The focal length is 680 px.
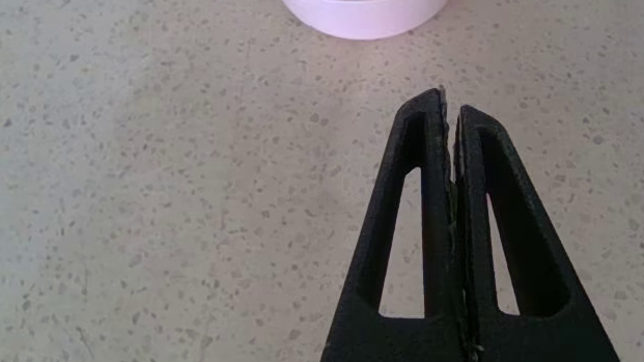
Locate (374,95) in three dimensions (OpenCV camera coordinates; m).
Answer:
(0.027, -0.043, 0.335)

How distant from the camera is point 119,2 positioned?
38.8 cm

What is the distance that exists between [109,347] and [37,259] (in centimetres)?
5.8

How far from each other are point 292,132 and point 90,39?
5.24 inches

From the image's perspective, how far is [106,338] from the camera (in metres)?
0.304

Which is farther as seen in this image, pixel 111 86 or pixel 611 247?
pixel 111 86

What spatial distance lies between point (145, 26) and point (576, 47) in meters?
0.231

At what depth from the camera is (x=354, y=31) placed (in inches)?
13.26

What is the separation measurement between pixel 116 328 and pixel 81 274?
33 millimetres

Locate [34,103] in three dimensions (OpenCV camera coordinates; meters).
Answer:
(-0.150, -0.041, 0.365)

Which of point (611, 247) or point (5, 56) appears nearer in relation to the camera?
point (611, 247)

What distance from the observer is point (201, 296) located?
1.001ft

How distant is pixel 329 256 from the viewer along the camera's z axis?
30.4 centimetres

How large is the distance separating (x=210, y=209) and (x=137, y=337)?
6.4 cm

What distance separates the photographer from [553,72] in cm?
32.6

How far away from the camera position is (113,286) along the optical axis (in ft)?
1.029

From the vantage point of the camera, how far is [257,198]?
0.321m

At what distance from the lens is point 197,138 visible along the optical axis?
0.340 meters

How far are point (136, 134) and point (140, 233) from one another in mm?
54

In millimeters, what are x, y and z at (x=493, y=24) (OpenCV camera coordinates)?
(90, -82, 344)
